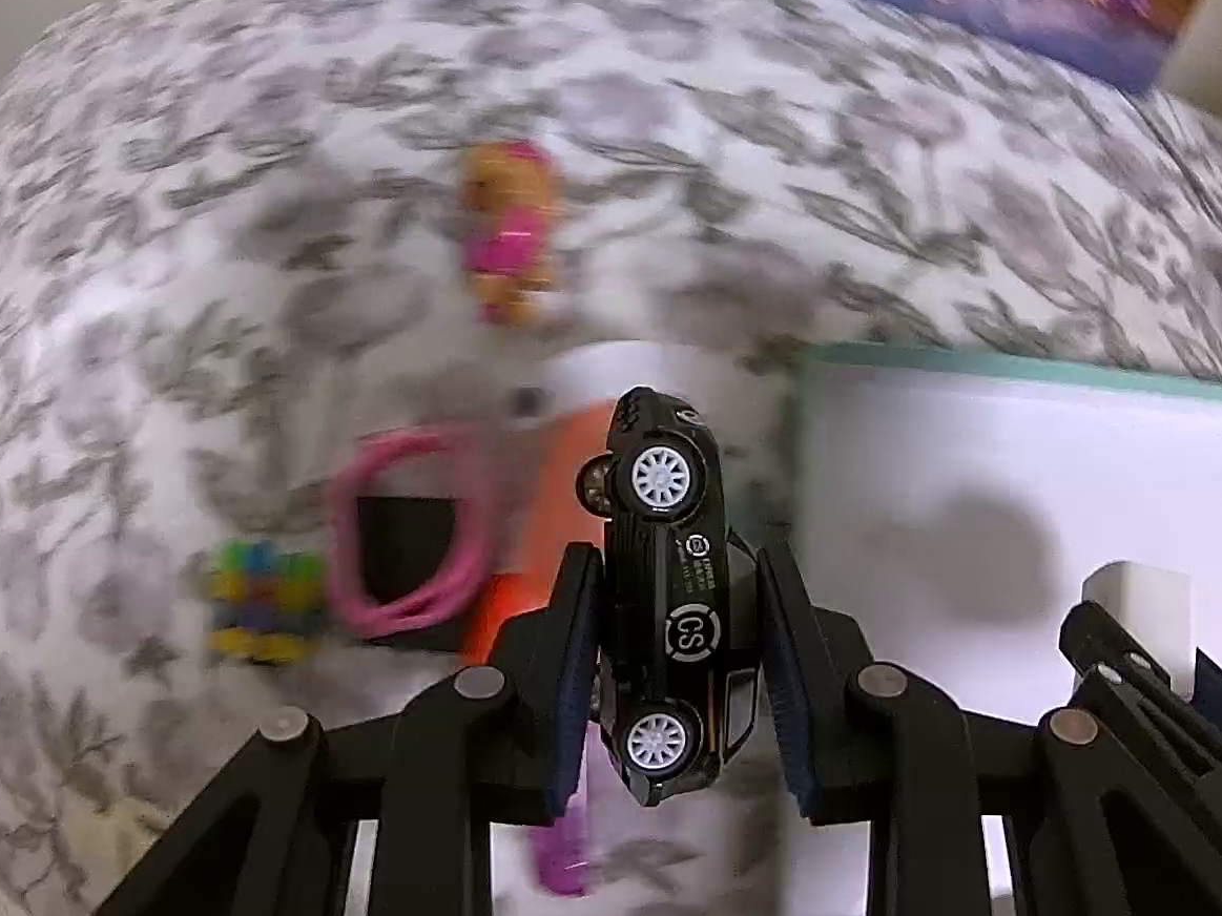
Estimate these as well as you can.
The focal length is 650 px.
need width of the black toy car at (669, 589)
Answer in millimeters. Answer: 27 millimetres
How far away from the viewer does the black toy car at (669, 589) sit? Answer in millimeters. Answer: 102 millimetres
